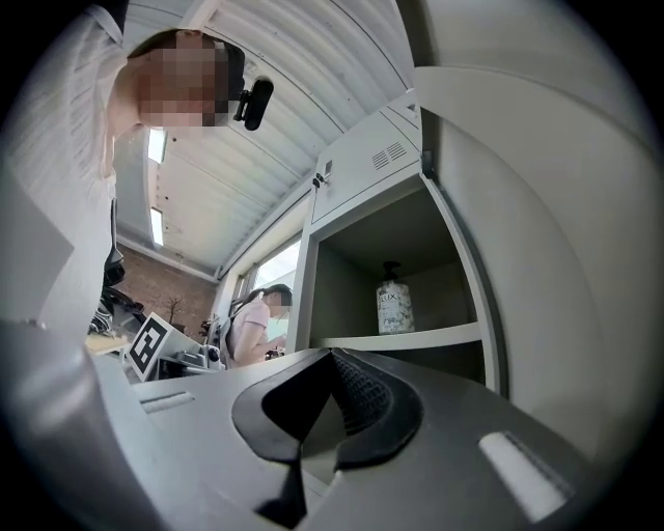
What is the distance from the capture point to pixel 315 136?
4.155 ft

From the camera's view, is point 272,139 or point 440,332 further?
point 272,139

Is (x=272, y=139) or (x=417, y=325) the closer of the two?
(x=417, y=325)

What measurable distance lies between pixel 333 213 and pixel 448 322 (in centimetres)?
46.5

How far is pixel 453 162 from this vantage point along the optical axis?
0.388 feet

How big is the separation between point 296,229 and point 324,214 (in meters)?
1.900

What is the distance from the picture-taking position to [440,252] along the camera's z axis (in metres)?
0.403

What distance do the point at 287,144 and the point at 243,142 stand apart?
0.476 meters

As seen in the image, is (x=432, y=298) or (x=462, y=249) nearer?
(x=462, y=249)

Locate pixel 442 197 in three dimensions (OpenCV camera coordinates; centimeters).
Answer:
(13.1, -8.4, 15.6)

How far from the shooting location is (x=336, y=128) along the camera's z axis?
1182 mm

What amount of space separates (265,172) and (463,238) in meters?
2.036

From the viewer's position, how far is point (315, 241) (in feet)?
1.131

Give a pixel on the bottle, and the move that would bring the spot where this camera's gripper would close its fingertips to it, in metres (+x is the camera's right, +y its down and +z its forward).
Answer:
(394, 304), offset (0.118, 0.013, 0.158)

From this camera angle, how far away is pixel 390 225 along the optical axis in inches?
12.50

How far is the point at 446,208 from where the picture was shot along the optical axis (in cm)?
14.8

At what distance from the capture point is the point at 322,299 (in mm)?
334

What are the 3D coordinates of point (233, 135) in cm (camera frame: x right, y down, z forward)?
(-99.8, -133.9, 115.0)
